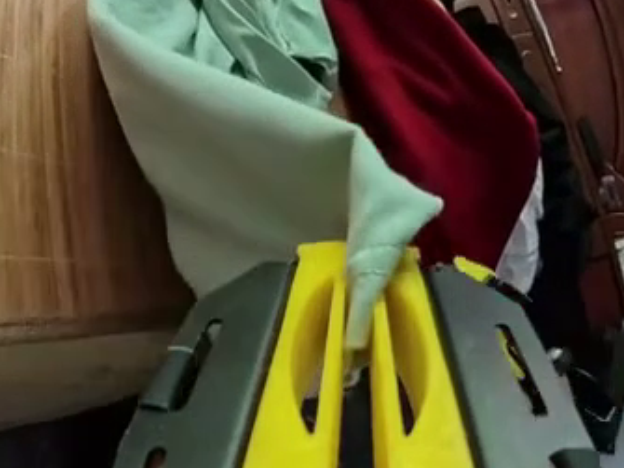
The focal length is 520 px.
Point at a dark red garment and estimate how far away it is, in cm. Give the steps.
Pixel: (431, 103)
Edge pixels: (346, 101), (468, 41)
Size in pixels = √((468 − 346)² + (101 − 41)²) = 136 px
Physical size ≈ 21.8 cm
Depth = focal length × physical size ÷ size in pixels = 520 × 21.8 ÷ 136 = 83.4 cm
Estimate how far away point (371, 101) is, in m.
0.794
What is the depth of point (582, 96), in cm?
160.1
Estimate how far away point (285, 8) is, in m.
0.709
